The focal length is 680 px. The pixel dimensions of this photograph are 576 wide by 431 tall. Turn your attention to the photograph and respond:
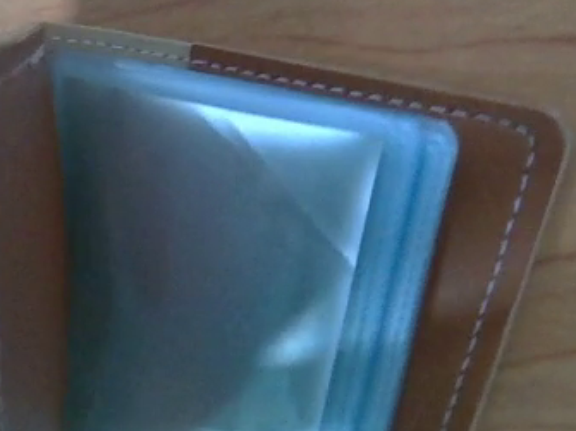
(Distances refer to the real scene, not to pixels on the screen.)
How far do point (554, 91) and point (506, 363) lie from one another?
39mm

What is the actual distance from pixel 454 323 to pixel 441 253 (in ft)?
0.036

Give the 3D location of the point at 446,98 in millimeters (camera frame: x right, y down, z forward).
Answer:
(22, -16, 98)

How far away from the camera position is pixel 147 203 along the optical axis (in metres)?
0.115

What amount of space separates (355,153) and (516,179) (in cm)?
2.2

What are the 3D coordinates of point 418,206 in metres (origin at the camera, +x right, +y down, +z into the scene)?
(0.018, -0.001, 0.100)

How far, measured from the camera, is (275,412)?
114 mm

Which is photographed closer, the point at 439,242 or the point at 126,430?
the point at 439,242

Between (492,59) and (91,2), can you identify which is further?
(91,2)

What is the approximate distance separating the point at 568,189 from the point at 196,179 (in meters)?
0.054

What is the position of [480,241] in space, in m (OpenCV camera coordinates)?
(0.027, 0.004, 0.099)

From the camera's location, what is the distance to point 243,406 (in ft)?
0.380

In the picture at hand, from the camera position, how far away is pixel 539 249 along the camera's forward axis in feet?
0.319

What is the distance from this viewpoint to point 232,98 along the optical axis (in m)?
0.105

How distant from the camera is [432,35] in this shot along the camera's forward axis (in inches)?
3.82

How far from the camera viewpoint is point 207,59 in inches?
4.25

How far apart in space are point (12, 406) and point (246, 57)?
0.065m

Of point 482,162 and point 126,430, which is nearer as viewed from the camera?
point 482,162

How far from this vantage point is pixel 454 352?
104mm

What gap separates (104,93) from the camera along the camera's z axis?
11.3cm
